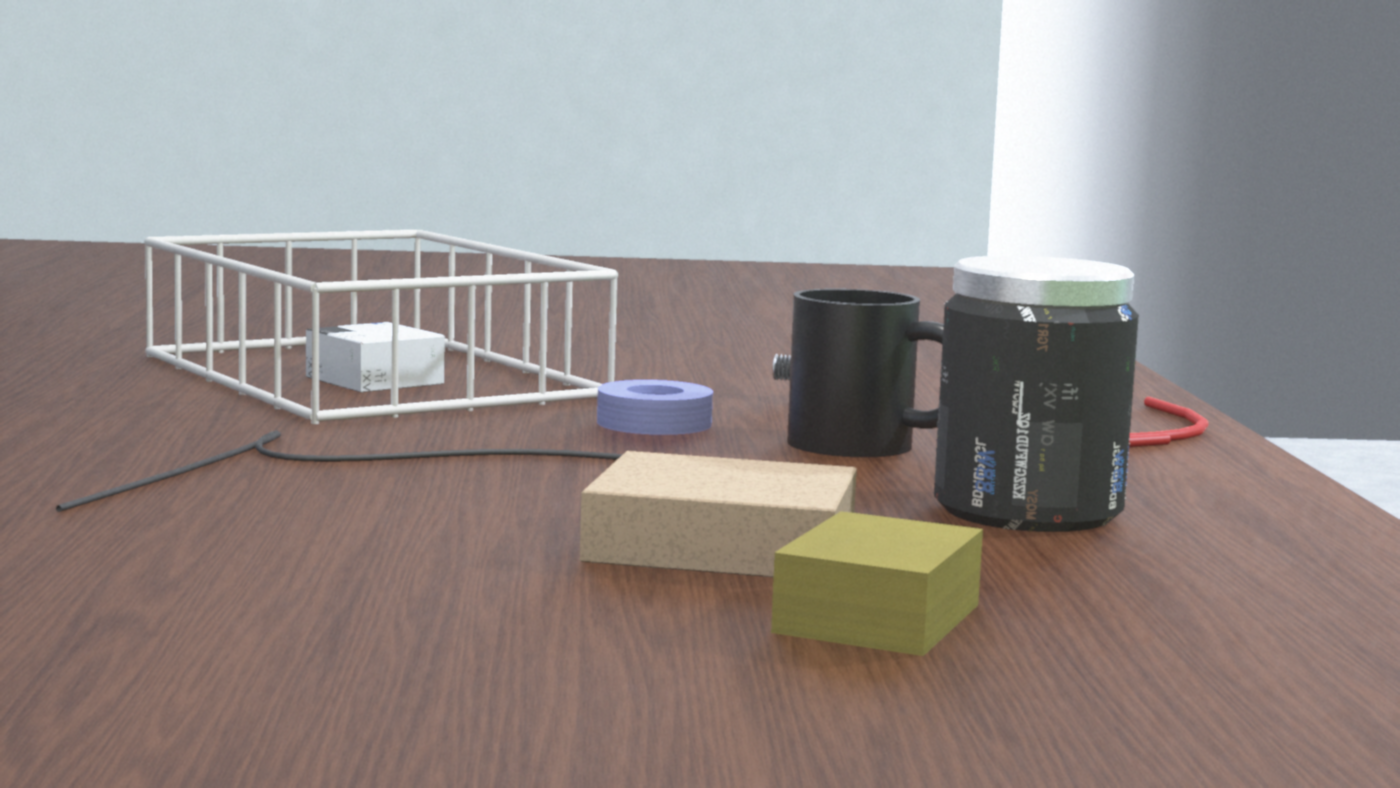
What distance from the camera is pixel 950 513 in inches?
36.75

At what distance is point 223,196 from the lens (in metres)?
4.460

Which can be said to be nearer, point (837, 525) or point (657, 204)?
point (837, 525)

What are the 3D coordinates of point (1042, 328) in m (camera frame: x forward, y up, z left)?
(0.884, 0.029, -0.149)

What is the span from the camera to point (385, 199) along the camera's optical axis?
4770 mm

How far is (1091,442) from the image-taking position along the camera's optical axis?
0.897 meters

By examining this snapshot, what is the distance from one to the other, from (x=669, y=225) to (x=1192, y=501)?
4506mm

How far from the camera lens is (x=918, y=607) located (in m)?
0.713

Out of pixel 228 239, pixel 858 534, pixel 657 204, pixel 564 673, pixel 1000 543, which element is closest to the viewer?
pixel 564 673

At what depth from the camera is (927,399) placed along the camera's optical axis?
1235 millimetres

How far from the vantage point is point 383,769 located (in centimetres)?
58.7

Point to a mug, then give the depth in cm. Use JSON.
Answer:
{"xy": [856, 372], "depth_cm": 104.6}

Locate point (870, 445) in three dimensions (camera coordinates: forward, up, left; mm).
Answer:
(1054, -27, -89)

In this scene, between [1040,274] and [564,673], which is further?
[1040,274]

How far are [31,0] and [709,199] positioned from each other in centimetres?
201.8

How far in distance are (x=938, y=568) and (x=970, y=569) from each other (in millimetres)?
47

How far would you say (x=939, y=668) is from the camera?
27.60 inches

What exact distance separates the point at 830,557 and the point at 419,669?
5.99 inches
